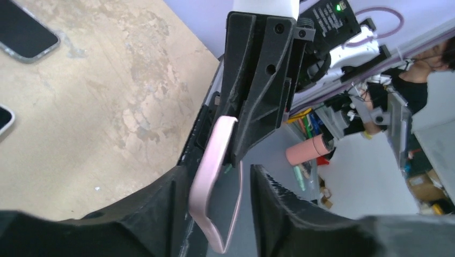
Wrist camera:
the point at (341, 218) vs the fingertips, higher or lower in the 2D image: Lower
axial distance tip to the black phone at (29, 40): 9.0 in
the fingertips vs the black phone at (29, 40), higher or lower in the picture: Lower
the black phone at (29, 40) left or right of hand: Left
